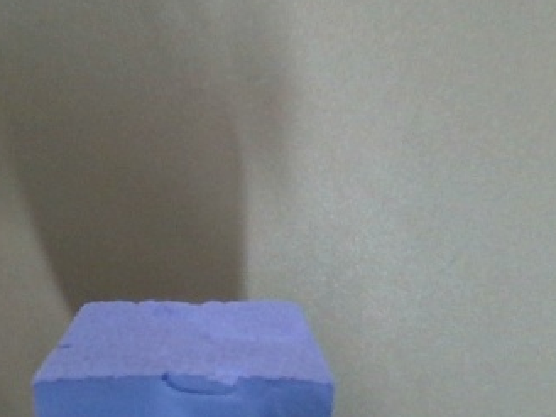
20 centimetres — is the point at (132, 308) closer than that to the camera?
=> yes
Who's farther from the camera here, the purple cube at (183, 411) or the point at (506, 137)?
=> the point at (506, 137)
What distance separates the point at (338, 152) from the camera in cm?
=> 22.4 centimetres
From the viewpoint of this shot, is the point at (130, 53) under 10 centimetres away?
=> no
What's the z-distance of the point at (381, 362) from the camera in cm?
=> 24.9 centimetres
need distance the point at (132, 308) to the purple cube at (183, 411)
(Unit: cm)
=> 4.4 centimetres
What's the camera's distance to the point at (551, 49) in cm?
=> 21.9 centimetres
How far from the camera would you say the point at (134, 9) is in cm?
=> 20.5 centimetres
